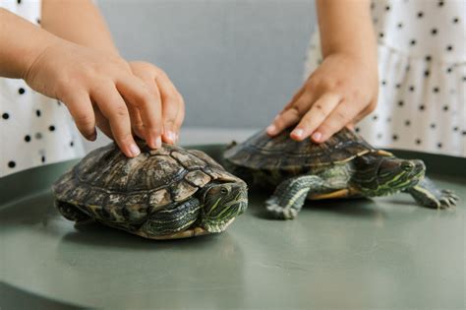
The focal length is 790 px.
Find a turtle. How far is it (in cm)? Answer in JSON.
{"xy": [327, 171], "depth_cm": 64.0}
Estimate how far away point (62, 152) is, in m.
0.762
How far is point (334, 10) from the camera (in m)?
0.772
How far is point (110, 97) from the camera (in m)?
0.551
